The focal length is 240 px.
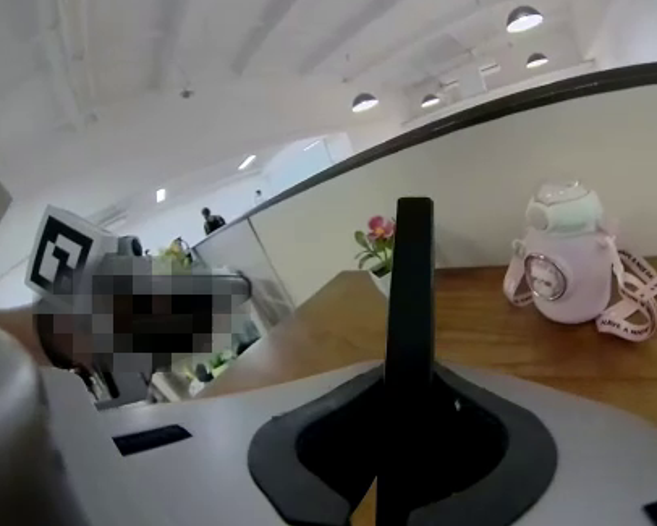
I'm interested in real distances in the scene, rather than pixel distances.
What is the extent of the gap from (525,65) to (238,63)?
203.29 inches

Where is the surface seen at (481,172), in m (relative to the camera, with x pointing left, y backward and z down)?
(-0.230, -0.309, -0.141)

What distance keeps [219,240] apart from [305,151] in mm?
4089

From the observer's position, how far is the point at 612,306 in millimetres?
150

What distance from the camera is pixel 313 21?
107.02 inches

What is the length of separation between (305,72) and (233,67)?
1.31 metres

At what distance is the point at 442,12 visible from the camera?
2425mm

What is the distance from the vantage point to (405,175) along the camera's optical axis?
0.42 meters

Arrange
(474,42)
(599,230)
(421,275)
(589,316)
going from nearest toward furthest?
(421,275)
(599,230)
(589,316)
(474,42)

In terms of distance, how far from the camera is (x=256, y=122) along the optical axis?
4.11m

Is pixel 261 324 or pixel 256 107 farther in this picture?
pixel 256 107

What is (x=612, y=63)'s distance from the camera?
1.10m

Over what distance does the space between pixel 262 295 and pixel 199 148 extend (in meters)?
3.58

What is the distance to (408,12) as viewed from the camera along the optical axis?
8.264 ft

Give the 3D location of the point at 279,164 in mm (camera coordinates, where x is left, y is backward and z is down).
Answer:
(1126, -5130, -2054)

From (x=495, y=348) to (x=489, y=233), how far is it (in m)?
0.21

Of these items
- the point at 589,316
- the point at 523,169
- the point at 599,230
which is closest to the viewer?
the point at 599,230

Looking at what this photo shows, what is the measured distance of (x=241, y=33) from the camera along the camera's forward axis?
2681 millimetres

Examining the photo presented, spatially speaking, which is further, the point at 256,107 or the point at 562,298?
the point at 256,107

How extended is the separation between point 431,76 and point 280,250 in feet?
18.64

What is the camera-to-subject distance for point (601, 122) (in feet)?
0.48

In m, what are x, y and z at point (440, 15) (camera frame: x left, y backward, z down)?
(-1.472, -2.509, -4.042)

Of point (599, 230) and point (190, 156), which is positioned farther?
point (190, 156)
